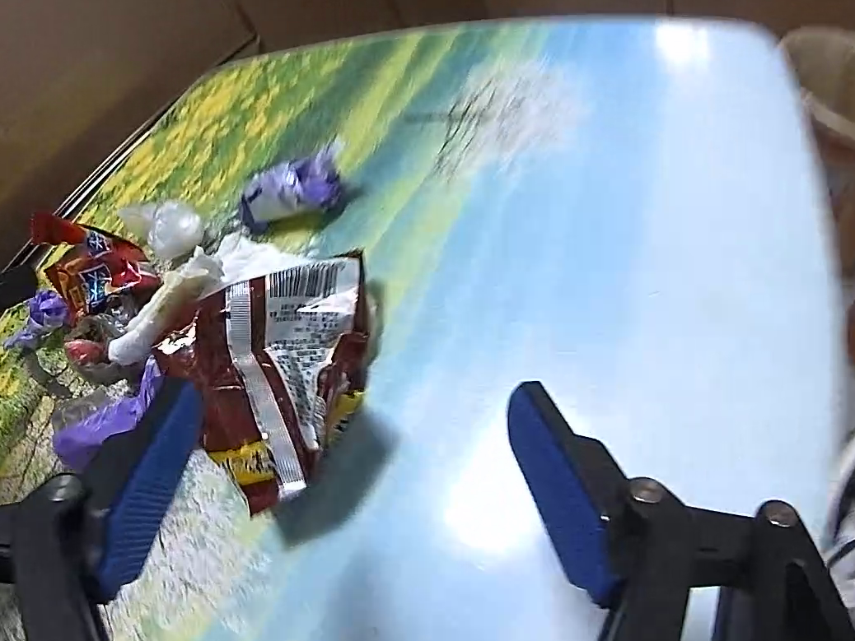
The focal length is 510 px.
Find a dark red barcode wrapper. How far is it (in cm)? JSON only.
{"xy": [290, 350], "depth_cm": 20.7}
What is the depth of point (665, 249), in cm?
18.9
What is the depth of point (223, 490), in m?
0.200
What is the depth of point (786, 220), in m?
0.165
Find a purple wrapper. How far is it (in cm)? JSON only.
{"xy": [294, 190], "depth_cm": 27.7}
